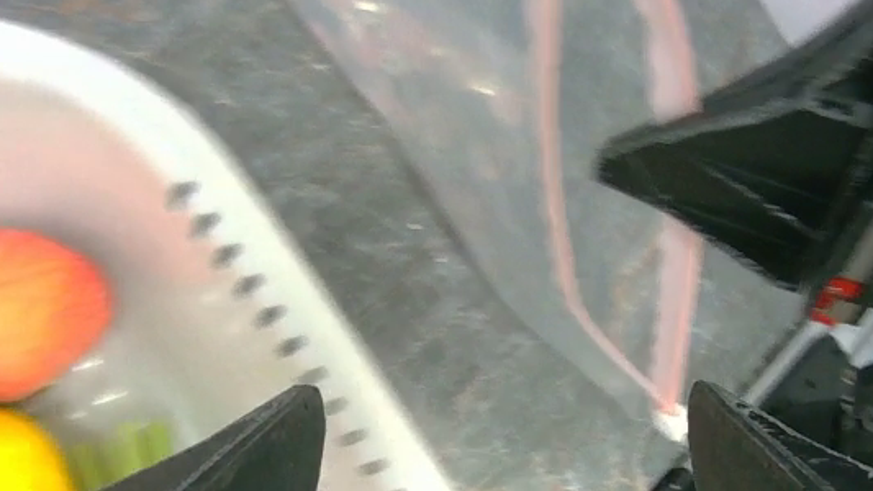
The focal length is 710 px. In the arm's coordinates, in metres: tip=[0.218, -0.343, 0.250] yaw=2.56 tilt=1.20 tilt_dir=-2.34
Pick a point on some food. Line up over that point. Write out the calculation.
Food: pixel (17, 293)
Where the gripper would land: (385, 439)
Offset right in the image ≈ -0.121 m
Offset up in the image ≈ 0.056 m
Image right, in the arm's axes = (cos(yaw), sin(yaw)) = (cos(2.56), sin(2.56)) = (-0.836, 0.549)
Image up, in the arm's axes = (-sin(yaw), cos(yaw)) = (-0.549, -0.836)
Move = offset right × image right + offset up × image up = -0.121 × (-0.836, 0.549) + 0.056 × (-0.549, -0.836) = (0.070, -0.113) m
Goal = tip + move = (0.218, -0.343) + (0.070, -0.113) = (0.288, -0.456) m
Distance to move = √(0.070² + (-0.113)²) = 0.133 m
Already lined up (within 0.02 m)? 0.133 ≥ 0.02, so no
